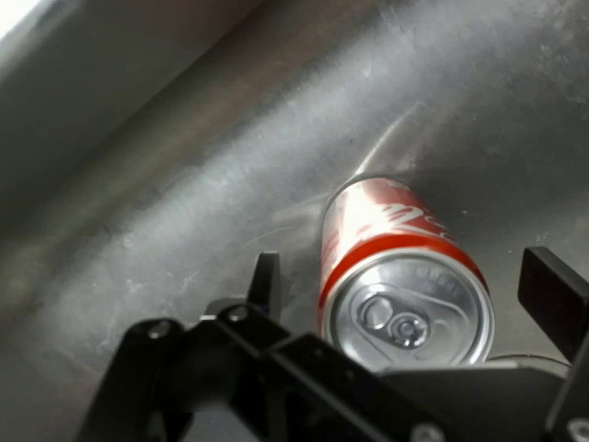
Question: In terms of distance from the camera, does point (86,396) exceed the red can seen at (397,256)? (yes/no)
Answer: yes

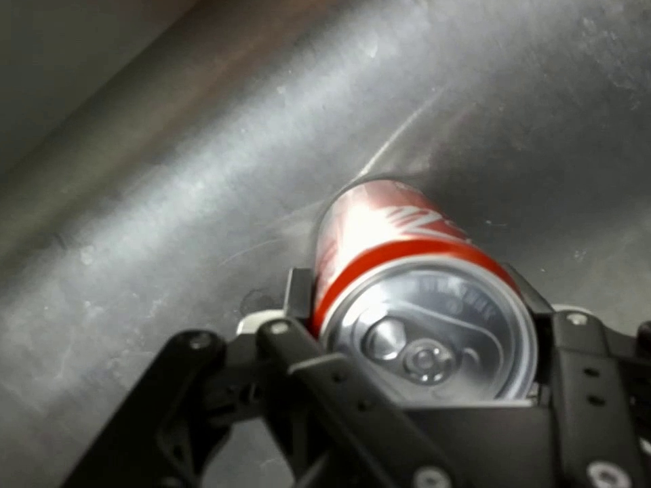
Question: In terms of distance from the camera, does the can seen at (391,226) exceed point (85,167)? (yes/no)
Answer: no

